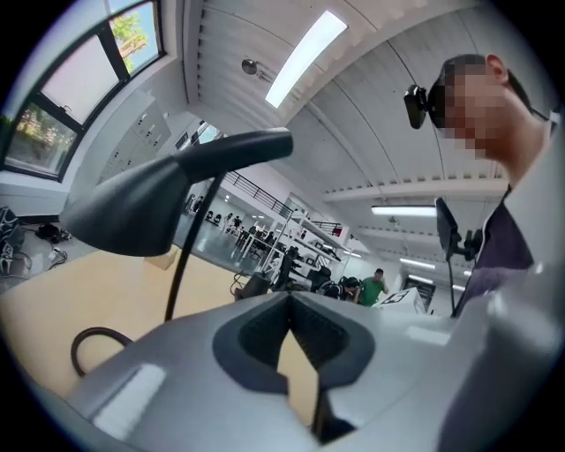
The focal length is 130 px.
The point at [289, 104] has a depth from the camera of 1.466 m.
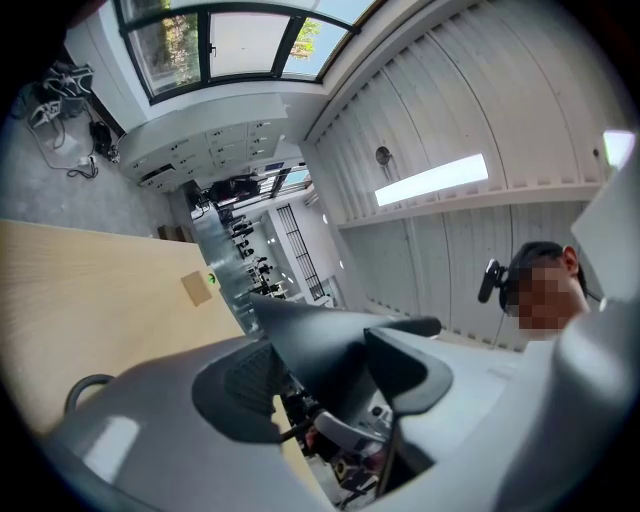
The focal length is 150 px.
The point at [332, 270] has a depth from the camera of 7.947 m.
